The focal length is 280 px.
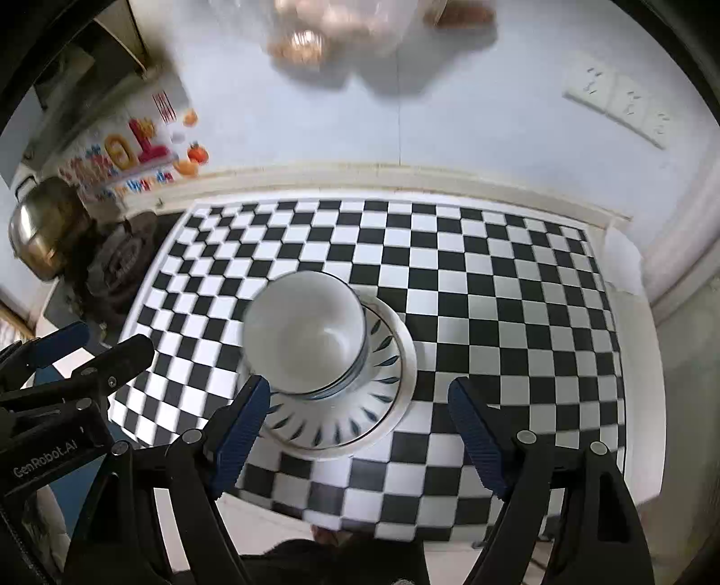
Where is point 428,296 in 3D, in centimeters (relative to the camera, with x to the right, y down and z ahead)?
(8.6, -1.4, 34.0)

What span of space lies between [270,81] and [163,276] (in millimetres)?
373

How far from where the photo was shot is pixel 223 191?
479 millimetres

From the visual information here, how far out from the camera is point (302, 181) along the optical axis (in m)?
0.45

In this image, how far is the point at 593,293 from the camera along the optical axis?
0.32 meters

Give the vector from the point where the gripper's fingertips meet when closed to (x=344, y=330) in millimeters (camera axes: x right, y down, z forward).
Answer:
(-18, -13, 146)

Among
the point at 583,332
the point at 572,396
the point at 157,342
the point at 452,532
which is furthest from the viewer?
the point at 157,342

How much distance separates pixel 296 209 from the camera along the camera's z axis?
439 mm

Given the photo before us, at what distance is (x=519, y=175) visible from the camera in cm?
35.3

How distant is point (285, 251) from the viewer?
0.40 meters

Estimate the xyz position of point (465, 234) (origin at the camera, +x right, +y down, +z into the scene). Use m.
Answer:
(0.160, -0.111, 0.385)

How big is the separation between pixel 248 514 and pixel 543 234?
58.7cm

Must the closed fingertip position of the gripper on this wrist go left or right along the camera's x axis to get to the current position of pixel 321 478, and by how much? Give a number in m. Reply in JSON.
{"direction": "left", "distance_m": 0.041}

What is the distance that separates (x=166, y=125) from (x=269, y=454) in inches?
23.27

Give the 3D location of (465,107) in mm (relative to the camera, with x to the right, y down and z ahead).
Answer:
(146, -278, 284)

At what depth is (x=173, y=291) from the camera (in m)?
0.38

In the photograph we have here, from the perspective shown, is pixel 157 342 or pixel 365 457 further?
pixel 157 342

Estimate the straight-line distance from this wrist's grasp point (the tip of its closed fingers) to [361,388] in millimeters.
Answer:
152

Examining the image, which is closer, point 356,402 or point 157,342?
point 356,402

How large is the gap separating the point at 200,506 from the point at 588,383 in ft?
1.33

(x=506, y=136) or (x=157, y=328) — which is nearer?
(x=506, y=136)

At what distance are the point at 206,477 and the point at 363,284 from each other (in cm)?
31.0

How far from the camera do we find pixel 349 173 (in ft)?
1.40

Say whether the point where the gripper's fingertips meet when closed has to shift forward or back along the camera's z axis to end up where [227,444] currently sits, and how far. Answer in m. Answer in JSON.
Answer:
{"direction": "back", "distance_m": 0.056}

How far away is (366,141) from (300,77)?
149 mm

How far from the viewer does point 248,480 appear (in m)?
0.24

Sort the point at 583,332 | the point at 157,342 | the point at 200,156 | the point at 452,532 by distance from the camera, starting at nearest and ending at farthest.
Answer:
the point at 452,532, the point at 583,332, the point at 157,342, the point at 200,156
